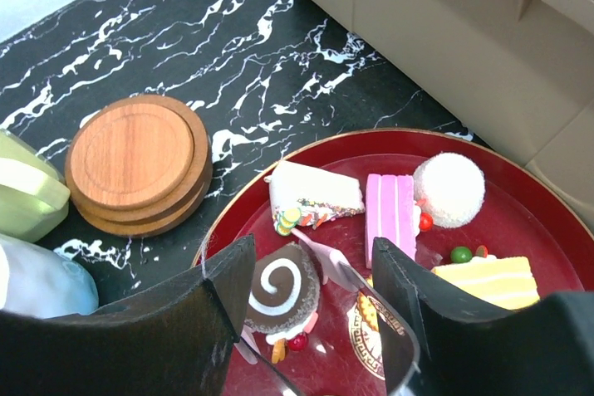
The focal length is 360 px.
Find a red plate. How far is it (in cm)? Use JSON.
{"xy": [526, 224], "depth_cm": 28.1}
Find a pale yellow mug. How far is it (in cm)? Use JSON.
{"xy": [22, 188], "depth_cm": 20.5}
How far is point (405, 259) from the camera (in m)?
0.114
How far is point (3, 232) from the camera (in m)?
0.246
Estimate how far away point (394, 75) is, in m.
0.340
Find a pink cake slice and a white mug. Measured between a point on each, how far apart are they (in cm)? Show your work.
Pink cake slice: pixel (389, 188), depth ≈ 26.2 cm
White mug: pixel (34, 284), depth ≈ 20.6 cm
Difference in the image plane ≈ 22.1 cm
Depth difference = 26.2 − 20.6 = 5.6 cm
Total distance = √(difference in the image plane² + depth difference²) = √(22.1² + 5.6²) = 22.8 cm
